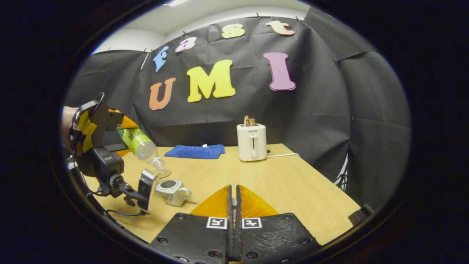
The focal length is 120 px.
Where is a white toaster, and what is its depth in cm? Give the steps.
Position in the image: (252, 142)
Endpoints: (238, 143), (266, 141)
Size in pixels = √((266 − 238)² + (143 − 141)²) = 28 px
Physical size ≈ 12.0 cm
Distance = focal length × physical size ÷ size in pixels = 120 × 12.0 ÷ 28 = 51.4 cm
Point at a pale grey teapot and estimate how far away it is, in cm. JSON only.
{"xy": [172, 191], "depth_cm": 19.2}
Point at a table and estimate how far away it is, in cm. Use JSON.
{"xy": [293, 191], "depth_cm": 23.9}
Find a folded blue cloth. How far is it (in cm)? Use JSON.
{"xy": [194, 151], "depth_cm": 64.8}
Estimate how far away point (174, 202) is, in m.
0.19
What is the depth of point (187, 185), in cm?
30.8
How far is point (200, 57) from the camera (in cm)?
68.8
